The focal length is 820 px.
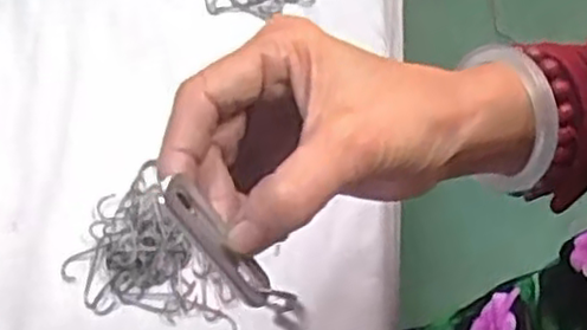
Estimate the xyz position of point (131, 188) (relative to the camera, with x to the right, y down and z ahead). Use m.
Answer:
(-0.094, 0.014, 0.502)

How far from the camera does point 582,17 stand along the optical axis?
1750mm

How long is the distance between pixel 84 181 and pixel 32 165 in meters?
0.037

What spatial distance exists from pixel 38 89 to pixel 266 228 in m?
0.322

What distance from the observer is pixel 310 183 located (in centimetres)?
26.2

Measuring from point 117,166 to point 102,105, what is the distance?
0.156ft

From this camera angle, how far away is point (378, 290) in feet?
1.551

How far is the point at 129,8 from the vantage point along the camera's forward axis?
0.562 metres

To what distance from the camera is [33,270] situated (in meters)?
0.491

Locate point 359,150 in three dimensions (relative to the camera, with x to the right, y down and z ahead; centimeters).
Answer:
(2.2, -0.5, 26.8)

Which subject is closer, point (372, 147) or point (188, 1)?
point (372, 147)

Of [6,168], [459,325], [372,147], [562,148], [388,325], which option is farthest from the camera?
[459,325]

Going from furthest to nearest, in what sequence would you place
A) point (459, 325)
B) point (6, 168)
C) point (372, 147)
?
point (459, 325)
point (6, 168)
point (372, 147)

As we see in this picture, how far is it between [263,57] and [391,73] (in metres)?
0.047

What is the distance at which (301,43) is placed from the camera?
0.286 m

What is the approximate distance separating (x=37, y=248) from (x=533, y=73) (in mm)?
308

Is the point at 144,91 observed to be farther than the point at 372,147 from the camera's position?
Yes

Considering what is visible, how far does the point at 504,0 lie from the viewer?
5.326 feet

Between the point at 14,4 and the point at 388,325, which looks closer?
the point at 388,325

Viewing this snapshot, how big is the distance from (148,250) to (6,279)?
8.2 cm

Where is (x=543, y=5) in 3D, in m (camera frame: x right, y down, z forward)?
(0.524, -0.336, 1.679)

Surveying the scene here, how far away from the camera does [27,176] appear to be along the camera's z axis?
1.701 feet

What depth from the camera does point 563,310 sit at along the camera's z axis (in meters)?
0.580
